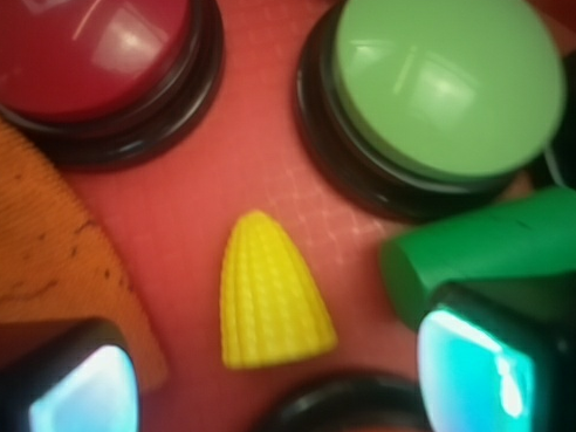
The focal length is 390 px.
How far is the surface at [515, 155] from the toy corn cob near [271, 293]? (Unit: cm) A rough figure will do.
8 cm

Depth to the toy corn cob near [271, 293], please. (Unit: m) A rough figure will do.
0.10 m

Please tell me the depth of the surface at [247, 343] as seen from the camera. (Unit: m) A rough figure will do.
0.10 m

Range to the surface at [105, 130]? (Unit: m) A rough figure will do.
0.11 m

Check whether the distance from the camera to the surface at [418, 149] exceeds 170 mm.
nope

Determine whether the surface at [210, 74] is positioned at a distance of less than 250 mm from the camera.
yep

